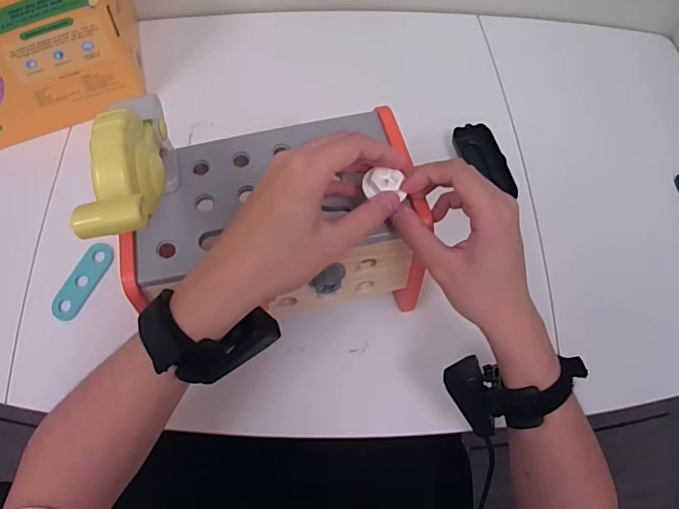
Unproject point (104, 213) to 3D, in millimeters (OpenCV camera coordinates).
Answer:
(-119, -19, 241)

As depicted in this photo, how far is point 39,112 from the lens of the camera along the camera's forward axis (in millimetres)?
579

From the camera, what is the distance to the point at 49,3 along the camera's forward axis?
1.466 feet

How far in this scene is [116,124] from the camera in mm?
269

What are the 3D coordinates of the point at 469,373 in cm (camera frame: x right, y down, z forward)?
(10.8, 9.9, 40.6)

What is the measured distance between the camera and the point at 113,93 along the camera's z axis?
0.593 metres

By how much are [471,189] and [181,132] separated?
1.397 ft

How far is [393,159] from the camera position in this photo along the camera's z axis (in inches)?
13.59

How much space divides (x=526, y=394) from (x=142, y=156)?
317 millimetres

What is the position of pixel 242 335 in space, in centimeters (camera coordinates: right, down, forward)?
(-6.7, 5.8, 35.4)

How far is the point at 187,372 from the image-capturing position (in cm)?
32.1

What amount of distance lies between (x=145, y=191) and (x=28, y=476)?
0.737 feet

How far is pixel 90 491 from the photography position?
0.991 ft

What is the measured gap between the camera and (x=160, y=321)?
1.004 ft

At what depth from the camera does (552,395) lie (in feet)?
1.166
